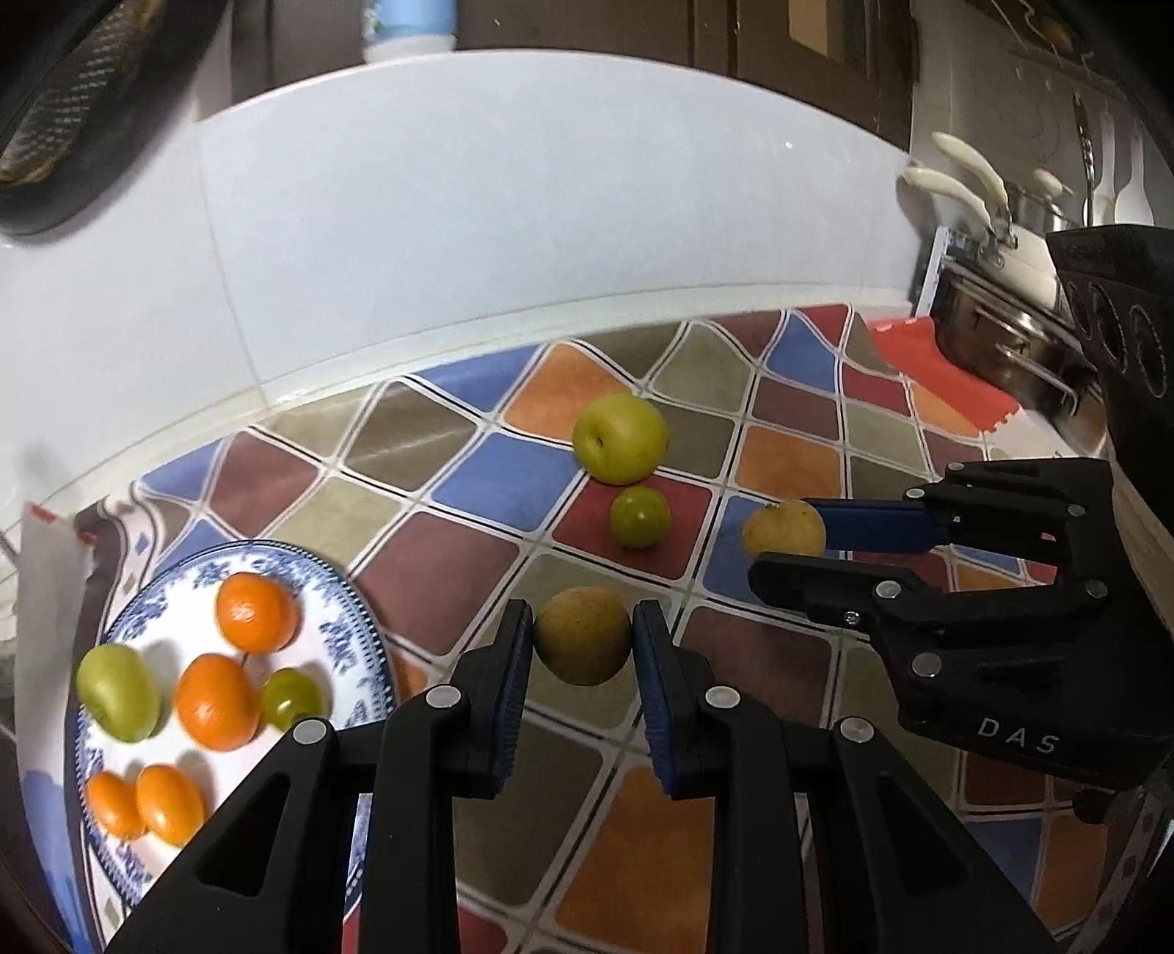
**Question:** Turn the image a quarter turn counterclockwise. Which of the large green apple at (621,448) or the brownish-yellow round fruit at (582,635) would then be further right?
**Answer:** the brownish-yellow round fruit

**Question:** If the gripper always grabs whichever remaining object is closest to the camera, would it grab the small green fruit at (640,517) earlier than the brownish-yellow round fruit at (582,635)?
**Answer:** no

